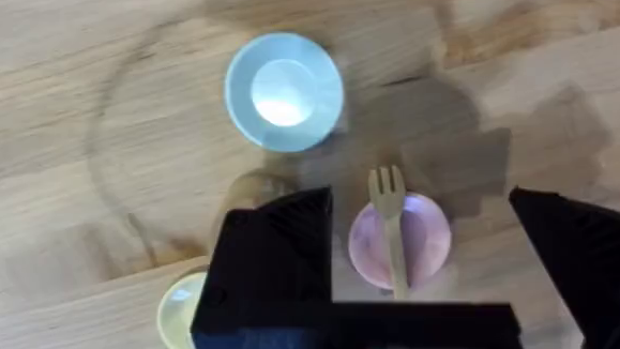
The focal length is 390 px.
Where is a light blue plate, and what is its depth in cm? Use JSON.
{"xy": [282, 81], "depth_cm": 26.7}
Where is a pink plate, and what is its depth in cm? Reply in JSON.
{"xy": [425, 225], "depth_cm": 29.8}
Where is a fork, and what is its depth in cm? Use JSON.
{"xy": [387, 185], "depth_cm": 28.3}
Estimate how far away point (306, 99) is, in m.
0.271
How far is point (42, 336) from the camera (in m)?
0.295
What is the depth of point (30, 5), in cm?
24.4
